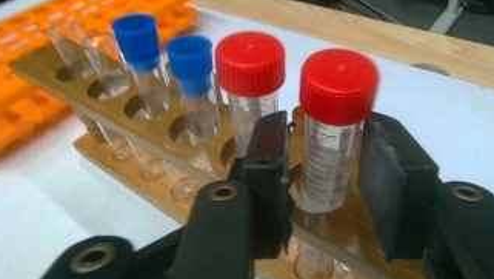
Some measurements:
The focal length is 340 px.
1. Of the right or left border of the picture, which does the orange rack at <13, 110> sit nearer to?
left
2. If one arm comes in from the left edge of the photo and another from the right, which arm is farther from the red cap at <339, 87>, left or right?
left
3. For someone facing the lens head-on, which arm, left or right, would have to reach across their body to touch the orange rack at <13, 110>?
left
